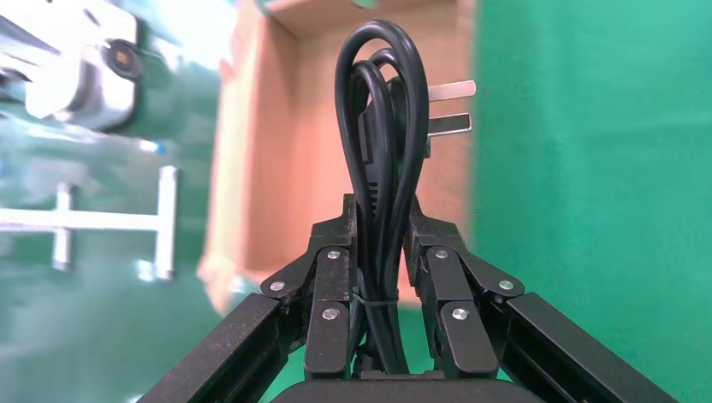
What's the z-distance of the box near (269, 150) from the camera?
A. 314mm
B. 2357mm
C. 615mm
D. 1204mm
A
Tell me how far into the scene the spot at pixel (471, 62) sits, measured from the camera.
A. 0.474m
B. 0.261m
B
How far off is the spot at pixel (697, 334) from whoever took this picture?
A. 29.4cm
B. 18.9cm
B
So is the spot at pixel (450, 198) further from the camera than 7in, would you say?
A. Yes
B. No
A
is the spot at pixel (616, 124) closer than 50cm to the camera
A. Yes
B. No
A
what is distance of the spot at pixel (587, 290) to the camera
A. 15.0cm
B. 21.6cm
B
